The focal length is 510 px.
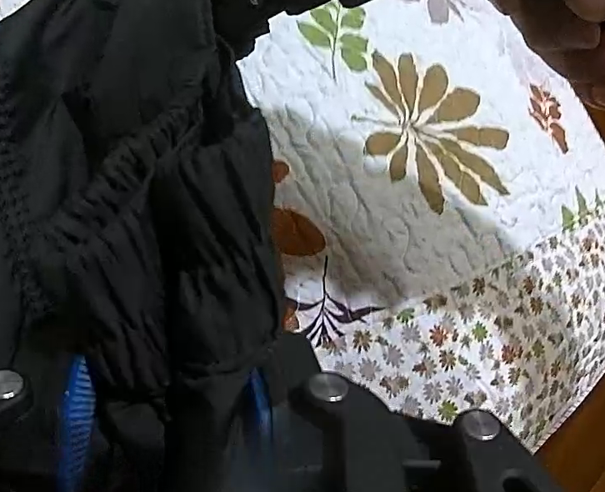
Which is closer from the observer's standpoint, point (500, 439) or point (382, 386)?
point (500, 439)

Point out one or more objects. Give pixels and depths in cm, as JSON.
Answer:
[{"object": "leaf-print quilt", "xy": [453, 153], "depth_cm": 37.1}]

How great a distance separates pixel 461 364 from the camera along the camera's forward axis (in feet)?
1.02

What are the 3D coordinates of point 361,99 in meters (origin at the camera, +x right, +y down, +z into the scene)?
(0.044, -0.100, 0.351)

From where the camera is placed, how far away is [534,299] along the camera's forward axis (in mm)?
361

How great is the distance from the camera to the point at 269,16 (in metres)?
0.13

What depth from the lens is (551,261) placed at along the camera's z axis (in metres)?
0.38

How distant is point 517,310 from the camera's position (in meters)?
0.35

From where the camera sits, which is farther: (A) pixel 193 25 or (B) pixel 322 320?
(B) pixel 322 320

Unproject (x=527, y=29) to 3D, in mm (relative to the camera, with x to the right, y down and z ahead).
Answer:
(86, -72, 162)

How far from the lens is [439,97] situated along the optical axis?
0.39m

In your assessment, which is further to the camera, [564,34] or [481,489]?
[564,34]

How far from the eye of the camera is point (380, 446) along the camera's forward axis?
0.08 m

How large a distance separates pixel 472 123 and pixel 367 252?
0.546 ft

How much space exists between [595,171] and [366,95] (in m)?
0.30

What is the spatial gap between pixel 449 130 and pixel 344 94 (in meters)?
0.09

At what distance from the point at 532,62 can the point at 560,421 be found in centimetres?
36.4

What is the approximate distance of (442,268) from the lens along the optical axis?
33.0 centimetres
